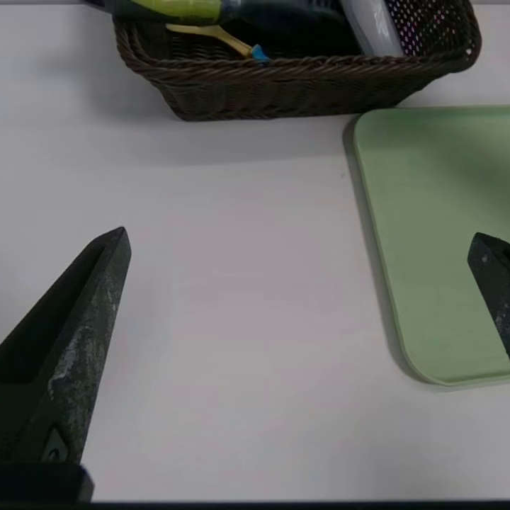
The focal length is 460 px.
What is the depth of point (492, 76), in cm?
50.9
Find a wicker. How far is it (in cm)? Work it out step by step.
Location: (217, 87)
Edges: (136, 72), (479, 49)
Apparent size = √((479 - 136)² + (72 - 49)²) = 344 px
Actual size ≈ 28.3 cm
Distance = focal length · actual size / apparent size = 460 · 28.3 / 344 = 37.8 cm
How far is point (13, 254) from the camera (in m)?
0.377
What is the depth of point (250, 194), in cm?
41.8
